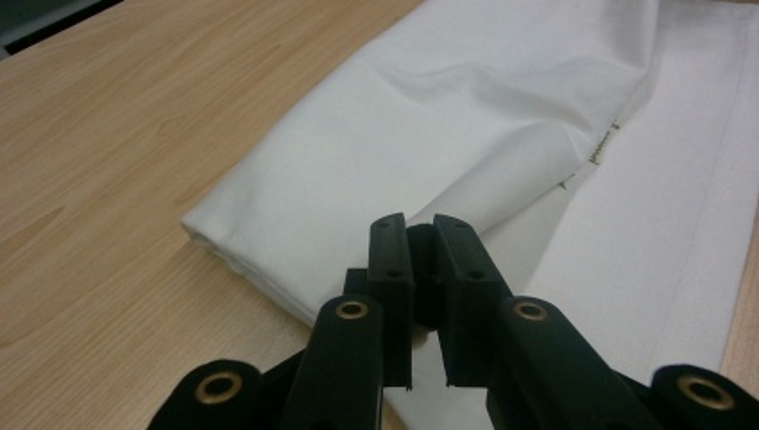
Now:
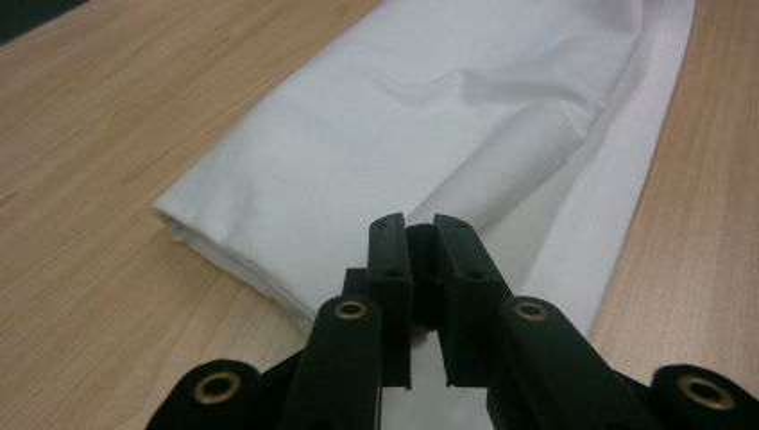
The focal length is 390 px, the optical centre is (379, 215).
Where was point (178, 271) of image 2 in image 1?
[241, 312]
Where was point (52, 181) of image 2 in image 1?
[99, 198]
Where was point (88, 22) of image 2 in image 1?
[129, 21]
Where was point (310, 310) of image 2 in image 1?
hidden
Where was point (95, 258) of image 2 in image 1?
[149, 291]
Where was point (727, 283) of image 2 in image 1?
out of view
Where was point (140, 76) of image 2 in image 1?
[186, 84]
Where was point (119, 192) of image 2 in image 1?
[171, 215]
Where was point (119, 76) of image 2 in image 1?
[164, 82]
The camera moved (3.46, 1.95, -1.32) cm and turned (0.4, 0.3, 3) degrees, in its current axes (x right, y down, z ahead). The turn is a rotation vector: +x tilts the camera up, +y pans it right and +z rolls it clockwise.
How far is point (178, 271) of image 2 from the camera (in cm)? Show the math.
Match in image 1: (241, 312)
Lens distortion: small
With the camera's turn undone = (241, 312) rotated by (-0.4, -0.3, -3) degrees = (244, 322)
Parallax in x = 244 − 178 = 66 px
Pixels from centre = 244 − 379 = -135 px
Depth = (focal length × move right − pixels from centre × move ahead) / parallax = (390 × 3.46 − (-135) × (-1.32)) / 66 = (1349.4 − 178.2) / 66 = 1171.2 / 66 = 17.7 cm
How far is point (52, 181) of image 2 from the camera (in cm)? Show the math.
Match in image 1: (99, 198)
Lens distortion: small
With the camera's turn undone = (99, 198) rotated by (-0.4, -0.3, -3) degrees = (95, 215)
Parallax in x = 95 − 52 = 43 px
Pixels from centre = 95 − 379 = -284 px
Depth = (focal length × move right − pixels from centre × move ahead) / parallax = (390 × 3.46 − (-284) × (-1.32)) / 43 = (1349.4 − 374.88) / 43 = 974.52 / 43 = 22.7 cm
